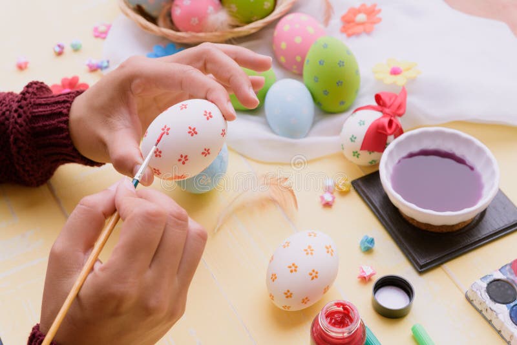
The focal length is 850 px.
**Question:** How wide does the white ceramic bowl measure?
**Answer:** Approximately 8.7 cm

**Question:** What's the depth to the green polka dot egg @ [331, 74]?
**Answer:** Approximately 65.9 cm

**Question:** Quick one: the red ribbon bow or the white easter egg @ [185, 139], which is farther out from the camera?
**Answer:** The red ribbon bow

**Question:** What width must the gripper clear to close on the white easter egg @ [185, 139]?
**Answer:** Approximately 4.4 cm

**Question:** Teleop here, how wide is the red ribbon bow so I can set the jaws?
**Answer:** Approximately 3.8 cm

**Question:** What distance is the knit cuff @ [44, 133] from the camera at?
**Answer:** Approximately 61.7 cm

